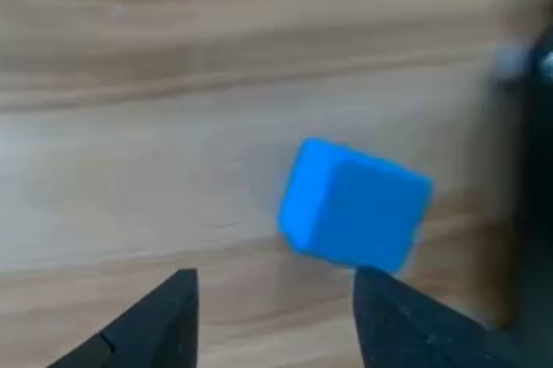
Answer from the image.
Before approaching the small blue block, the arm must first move 2.5 centimeters right and 0.3 centimeters up.
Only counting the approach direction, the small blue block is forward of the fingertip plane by 4.4 centimeters.
